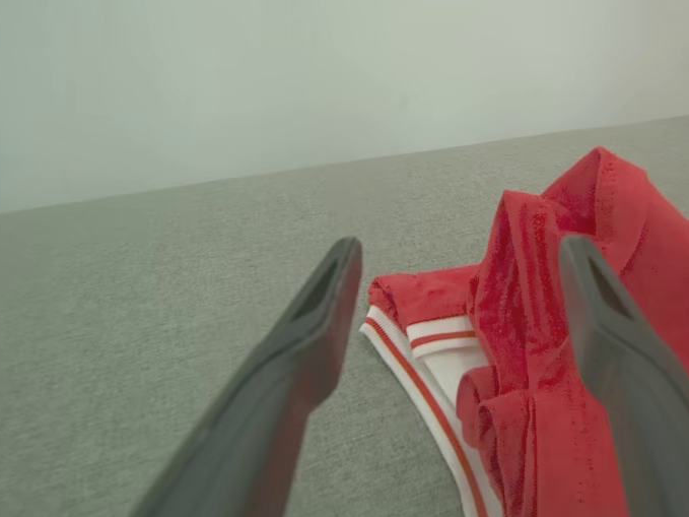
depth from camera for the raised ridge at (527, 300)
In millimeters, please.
173 millimeters

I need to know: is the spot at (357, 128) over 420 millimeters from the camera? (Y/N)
Y

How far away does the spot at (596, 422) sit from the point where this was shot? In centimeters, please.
14.8 centimeters

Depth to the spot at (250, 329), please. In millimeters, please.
256 millimeters

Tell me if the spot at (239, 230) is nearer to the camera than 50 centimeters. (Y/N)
Y

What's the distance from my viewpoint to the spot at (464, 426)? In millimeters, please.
179 millimeters

